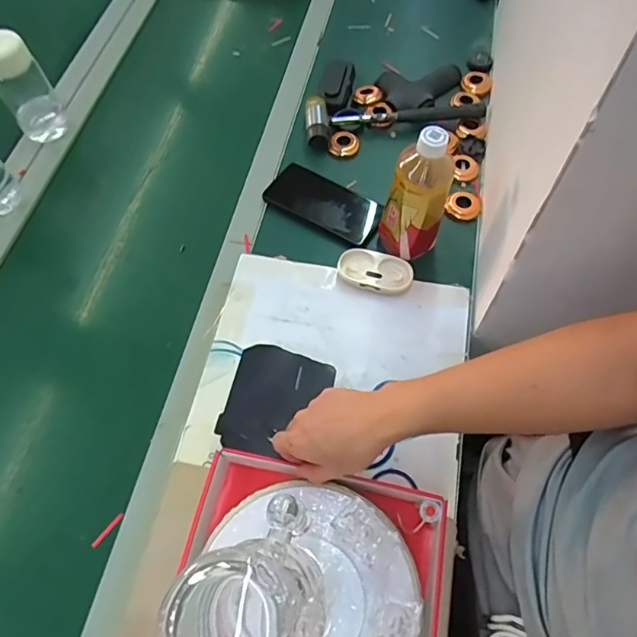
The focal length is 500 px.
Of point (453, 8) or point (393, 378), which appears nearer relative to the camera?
point (393, 378)

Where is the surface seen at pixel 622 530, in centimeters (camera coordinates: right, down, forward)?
(20.6, 14.4, 34.2)

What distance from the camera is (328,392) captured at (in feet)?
1.604

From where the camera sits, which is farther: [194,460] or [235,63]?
[235,63]

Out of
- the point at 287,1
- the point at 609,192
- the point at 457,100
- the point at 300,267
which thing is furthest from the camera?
the point at 287,1

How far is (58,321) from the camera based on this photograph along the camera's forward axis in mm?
881

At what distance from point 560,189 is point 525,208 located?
0.089 metres

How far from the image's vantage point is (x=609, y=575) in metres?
0.336

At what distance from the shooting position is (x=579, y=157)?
366 mm

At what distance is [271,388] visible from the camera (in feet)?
1.970

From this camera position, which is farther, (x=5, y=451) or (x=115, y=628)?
(x=5, y=451)

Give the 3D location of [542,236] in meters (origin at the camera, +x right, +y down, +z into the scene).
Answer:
(0.195, -0.071, 0.438)

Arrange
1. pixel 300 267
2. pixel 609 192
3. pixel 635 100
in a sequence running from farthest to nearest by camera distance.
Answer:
pixel 300 267 > pixel 609 192 > pixel 635 100

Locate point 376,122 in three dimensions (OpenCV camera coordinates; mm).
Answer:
(89, -303, 778)

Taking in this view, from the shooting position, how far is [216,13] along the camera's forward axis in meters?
1.023

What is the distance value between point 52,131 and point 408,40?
62.7 cm

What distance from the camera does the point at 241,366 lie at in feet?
2.013

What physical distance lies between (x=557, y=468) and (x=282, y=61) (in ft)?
2.585

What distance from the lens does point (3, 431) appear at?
817 millimetres

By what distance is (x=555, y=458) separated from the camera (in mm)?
438

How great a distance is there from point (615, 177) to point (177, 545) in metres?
0.514

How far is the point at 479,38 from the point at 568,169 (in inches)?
26.90

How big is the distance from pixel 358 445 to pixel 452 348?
9.06 inches
